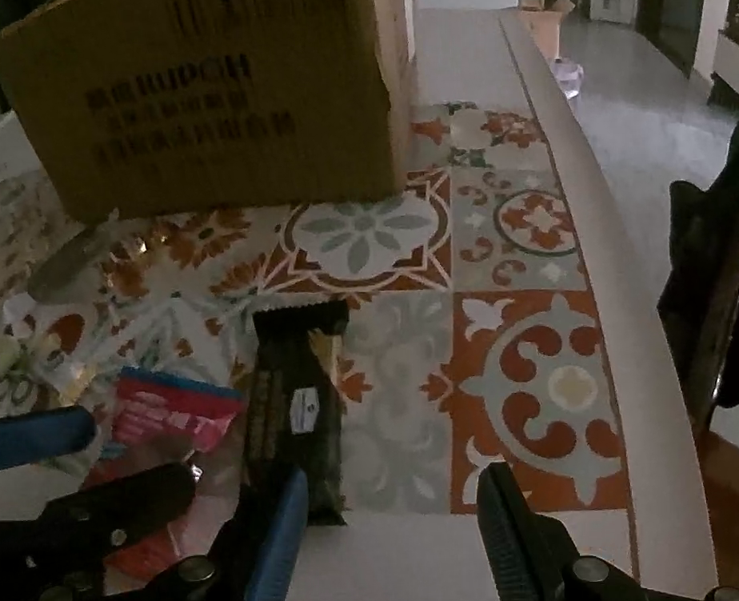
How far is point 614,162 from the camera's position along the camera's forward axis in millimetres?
1521

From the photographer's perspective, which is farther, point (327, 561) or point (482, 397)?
point (482, 397)

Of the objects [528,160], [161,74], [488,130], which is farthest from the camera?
[488,130]

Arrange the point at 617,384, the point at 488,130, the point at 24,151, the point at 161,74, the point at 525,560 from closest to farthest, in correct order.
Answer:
the point at 525,560 → the point at 617,384 → the point at 161,74 → the point at 488,130 → the point at 24,151

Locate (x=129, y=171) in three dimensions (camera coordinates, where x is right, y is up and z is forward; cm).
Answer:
(-14.3, 7.9, 26.3)

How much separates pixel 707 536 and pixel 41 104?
1.239 ft

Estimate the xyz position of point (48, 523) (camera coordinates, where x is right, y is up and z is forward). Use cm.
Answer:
(-7.8, -5.1, 9.1)

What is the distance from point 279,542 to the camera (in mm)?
87

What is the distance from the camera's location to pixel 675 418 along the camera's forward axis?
0.502 feet

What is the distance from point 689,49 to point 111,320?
2.944m

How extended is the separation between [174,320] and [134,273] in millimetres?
55

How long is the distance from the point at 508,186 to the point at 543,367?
12.2 cm

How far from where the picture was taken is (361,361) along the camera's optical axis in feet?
0.642

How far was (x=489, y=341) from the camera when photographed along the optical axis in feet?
0.632

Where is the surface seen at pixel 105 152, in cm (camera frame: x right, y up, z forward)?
(-15.6, 9.0, 25.4)

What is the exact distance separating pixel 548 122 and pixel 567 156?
4.6 cm

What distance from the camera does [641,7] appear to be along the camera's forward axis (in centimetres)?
248.1

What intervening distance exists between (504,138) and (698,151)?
179.2 cm

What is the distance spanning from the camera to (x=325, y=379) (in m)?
0.179

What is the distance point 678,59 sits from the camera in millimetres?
2183

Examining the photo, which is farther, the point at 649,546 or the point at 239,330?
the point at 239,330

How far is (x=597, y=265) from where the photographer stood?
213mm

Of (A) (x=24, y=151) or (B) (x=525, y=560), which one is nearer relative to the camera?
(B) (x=525, y=560)
